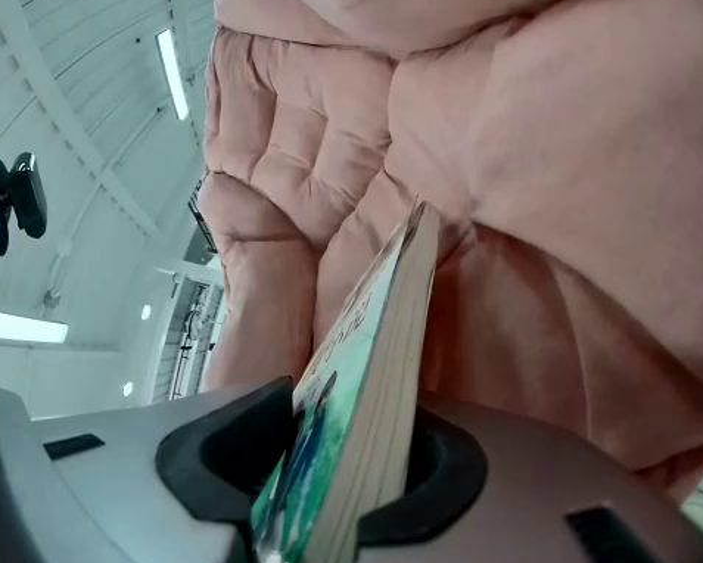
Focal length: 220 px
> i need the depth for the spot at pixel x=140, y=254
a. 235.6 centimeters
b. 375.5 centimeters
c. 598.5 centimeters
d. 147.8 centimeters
a
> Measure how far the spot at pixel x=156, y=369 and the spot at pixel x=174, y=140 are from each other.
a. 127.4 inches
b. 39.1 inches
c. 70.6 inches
a
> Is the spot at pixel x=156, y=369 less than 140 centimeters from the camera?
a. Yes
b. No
b
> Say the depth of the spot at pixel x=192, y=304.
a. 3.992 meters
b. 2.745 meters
b
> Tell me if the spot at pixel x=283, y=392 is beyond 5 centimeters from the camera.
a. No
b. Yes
b
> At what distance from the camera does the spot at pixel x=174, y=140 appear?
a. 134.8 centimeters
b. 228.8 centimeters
b
